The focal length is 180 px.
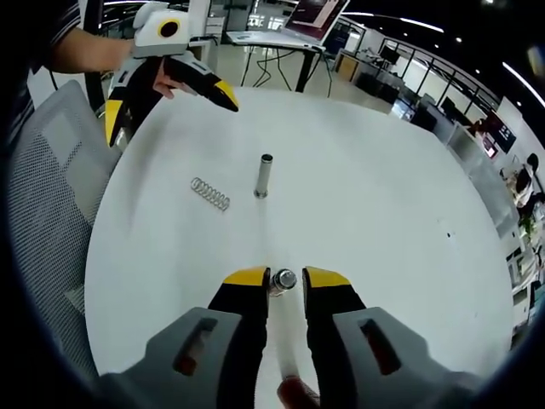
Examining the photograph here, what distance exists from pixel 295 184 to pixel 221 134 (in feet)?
0.522

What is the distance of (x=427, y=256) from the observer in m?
0.218

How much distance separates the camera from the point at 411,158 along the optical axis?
0.445 m

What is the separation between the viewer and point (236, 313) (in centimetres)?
6.1

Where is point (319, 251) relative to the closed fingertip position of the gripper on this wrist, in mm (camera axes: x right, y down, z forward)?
(39, 1, 65)

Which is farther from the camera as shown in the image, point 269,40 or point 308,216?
point 269,40

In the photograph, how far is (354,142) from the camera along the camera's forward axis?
1.262ft

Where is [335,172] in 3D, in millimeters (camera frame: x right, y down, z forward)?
(92, -38, 290)

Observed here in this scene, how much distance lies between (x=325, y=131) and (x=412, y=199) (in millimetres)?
244

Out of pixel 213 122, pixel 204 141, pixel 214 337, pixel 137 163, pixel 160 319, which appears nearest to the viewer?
pixel 214 337

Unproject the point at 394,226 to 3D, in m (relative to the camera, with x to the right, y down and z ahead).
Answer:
(0.181, 0.049, 0.243)

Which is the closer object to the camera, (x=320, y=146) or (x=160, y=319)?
(x=160, y=319)

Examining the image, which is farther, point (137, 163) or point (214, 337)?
point (137, 163)

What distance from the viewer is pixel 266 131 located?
32.4cm

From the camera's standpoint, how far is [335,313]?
0.198ft

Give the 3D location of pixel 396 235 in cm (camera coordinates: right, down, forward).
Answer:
(17.8, 6.2, 23.1)

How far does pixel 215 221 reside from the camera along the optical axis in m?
0.186

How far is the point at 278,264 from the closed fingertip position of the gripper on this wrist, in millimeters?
47

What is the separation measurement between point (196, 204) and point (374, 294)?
23.2cm

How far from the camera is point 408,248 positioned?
0.722ft

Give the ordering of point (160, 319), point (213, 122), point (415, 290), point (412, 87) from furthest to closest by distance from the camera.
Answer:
point (412, 87) → point (213, 122) → point (415, 290) → point (160, 319)

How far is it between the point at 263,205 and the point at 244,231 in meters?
0.042

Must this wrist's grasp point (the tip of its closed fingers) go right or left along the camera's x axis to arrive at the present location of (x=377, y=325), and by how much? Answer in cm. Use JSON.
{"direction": "right", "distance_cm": 3.1}

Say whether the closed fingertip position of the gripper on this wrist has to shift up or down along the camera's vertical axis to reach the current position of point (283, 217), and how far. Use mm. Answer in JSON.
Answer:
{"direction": "up", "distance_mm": 36}

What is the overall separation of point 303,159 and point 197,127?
0.201 meters

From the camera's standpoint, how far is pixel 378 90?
11.765 feet

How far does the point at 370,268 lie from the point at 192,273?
19.7cm
